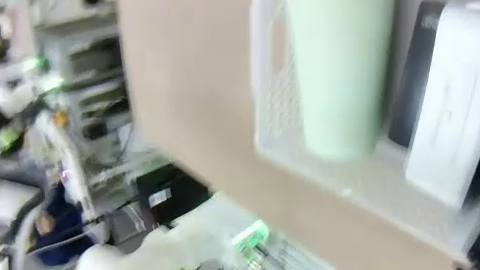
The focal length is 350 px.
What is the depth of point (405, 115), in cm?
24.7
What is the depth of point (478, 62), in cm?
17.5
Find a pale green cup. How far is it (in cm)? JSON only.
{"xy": [339, 2], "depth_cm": 22.5}
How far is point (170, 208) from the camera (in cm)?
222.6
